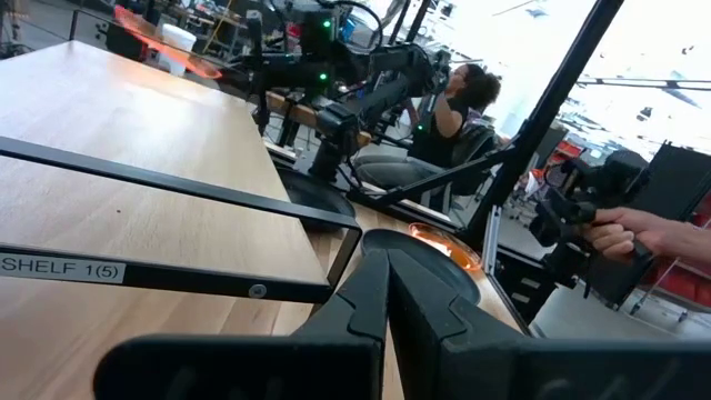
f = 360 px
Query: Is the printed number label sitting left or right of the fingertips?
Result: left
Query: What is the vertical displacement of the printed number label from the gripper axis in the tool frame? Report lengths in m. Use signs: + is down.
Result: 0.006
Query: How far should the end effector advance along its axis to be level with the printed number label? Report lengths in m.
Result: 0.008
